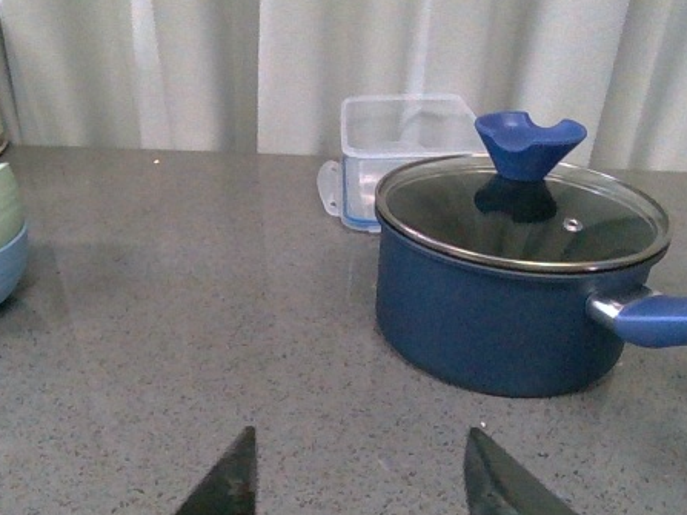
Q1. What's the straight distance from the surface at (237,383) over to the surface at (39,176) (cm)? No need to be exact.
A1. 45 cm

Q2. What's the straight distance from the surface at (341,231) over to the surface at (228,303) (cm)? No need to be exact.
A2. 15 cm

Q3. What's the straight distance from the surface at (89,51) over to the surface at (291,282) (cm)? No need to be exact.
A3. 45 cm

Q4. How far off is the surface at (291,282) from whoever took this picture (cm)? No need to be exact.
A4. 46 cm

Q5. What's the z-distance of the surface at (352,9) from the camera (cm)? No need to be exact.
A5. 69 cm

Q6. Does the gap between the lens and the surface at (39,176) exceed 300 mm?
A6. yes

